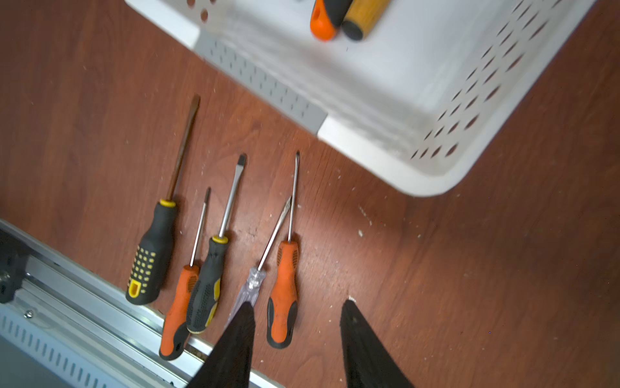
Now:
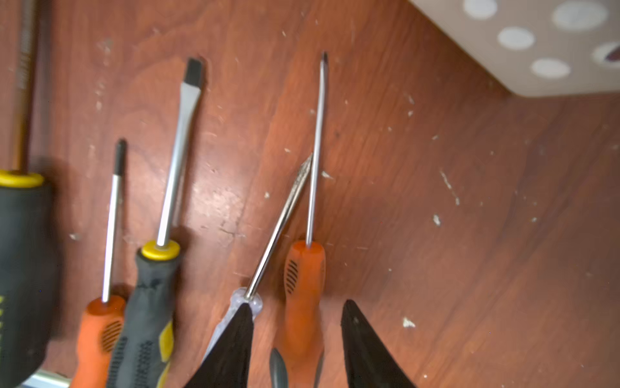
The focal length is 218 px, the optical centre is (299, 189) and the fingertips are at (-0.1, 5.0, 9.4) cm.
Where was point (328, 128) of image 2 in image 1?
[300, 183]
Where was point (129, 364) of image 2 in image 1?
[200, 294]
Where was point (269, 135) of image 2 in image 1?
[272, 186]
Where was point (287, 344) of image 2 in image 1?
[276, 295]
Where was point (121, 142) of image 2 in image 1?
[209, 188]
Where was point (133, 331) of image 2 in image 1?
[203, 278]
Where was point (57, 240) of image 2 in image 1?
[174, 233]
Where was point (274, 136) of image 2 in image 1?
[275, 187]
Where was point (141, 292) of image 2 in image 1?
[209, 258]
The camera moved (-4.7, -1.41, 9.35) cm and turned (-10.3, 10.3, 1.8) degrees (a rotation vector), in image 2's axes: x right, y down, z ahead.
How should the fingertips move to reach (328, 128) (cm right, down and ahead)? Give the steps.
Same point in image 1: (300, 183)
Lens distortion: small
Without the rotation = (300, 183) rotated by (10.3, -10.3, -1.8) degrees = (259, 143)
Shift in x = 259 - 328 = -69 px
Pixels from centre = 259 - 299 = -40 px
Depth = (focal length × move right - pixels from centre × move ahead) / shift = (218 × (-4.7) - (-40) × 9.35) / (-69) = (-1024.6 - (-374)) / (-69) = -650.6 / (-69) = 9.4 cm
Right of the camera = (x - centre x) × depth / focal length = (328 - 299) × 9.4 / 218 = 1.3 cm
Down from the camera = (y - centre y) × depth / focal length = (128 - 189) × 9.4 / 218 = -2.6 cm
Offset = (right, down, depth) - fingertips = (1.3, -2.6, 9.4) - (-0.1, 5.0, 9.4) = (1.4, -7.6, 0.0) cm
Between the fingers? no
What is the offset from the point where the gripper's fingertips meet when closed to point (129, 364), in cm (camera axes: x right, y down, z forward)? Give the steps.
Same point in image 1: (200, 294)
Lens distortion: small
Without the rotation = (200, 294) rotated by (10.3, -10.3, -1.8) degrees = (160, 261)
Shift in y = 261 - 364 = -103 px
Pixels from centre = 261 - 189 = 72 px
Depth = (focal length × move down - pixels from centre × move ahead) / shift = (218 × (-1.41) - 72 × 9.35) / (-103) = (-307.38 - 673.2) / (-103) = -980.58 / (-103) = 9.5 cm
Right of the camera ≈ -7.4 cm
Down from the camera ≈ 7.2 cm
Offset = (right, down, depth) - fingertips = (-7.4, 7.2, 9.5) - (-0.1, 5.0, 9.4) = (-7.3, 2.2, 0.1) cm
Between the fingers? no
